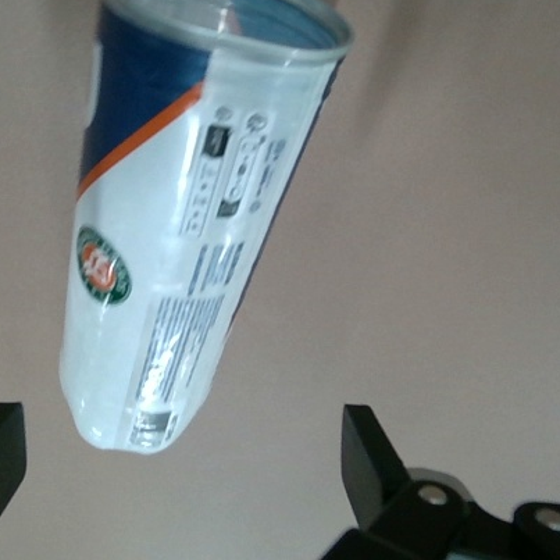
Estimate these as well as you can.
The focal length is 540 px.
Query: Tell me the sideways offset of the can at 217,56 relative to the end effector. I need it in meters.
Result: right 0.010
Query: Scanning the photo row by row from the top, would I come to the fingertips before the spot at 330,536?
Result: yes
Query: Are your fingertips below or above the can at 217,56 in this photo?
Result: below
